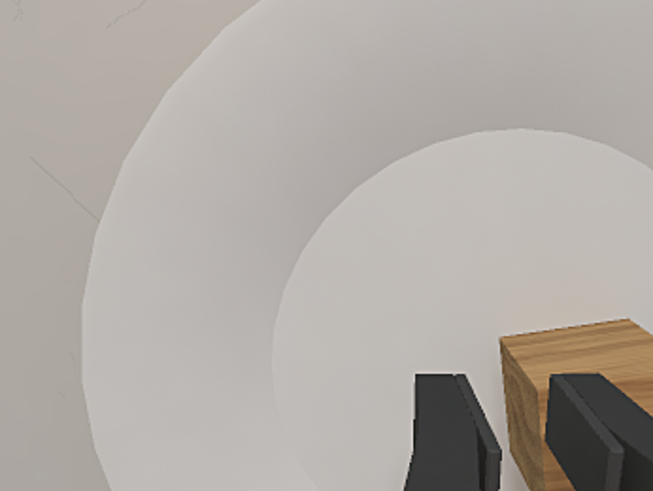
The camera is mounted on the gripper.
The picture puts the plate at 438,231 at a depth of 0.160m.
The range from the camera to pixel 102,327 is 0.155m.
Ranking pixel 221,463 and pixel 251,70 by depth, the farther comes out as pixel 221,463.
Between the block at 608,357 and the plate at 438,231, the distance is 0.048m.
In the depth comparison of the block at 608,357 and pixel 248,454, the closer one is the block at 608,357.
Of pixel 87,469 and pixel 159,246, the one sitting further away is pixel 87,469.
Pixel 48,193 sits 0.163m from the camera.
